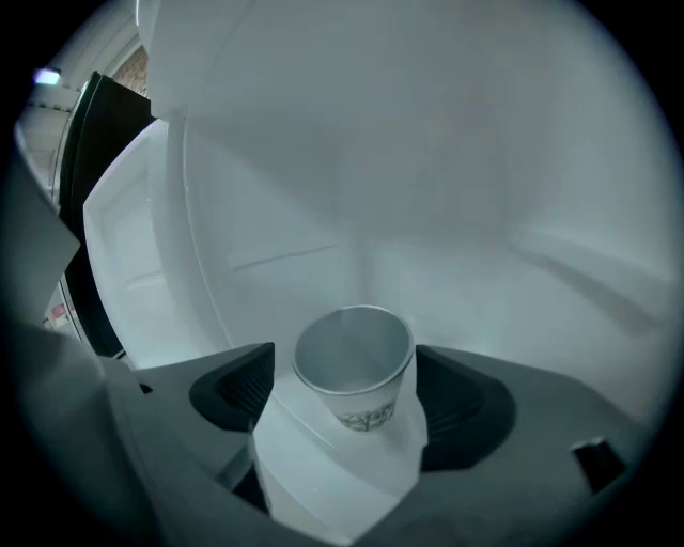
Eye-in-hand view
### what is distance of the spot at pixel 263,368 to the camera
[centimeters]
6.4 centimeters

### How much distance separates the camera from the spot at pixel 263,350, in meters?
0.067 meters

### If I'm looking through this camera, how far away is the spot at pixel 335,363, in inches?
3.7 inches

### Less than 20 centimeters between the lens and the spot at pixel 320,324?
yep

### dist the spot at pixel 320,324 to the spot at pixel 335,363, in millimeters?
29 millimeters

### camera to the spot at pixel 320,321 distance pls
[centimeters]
9.4 centimeters

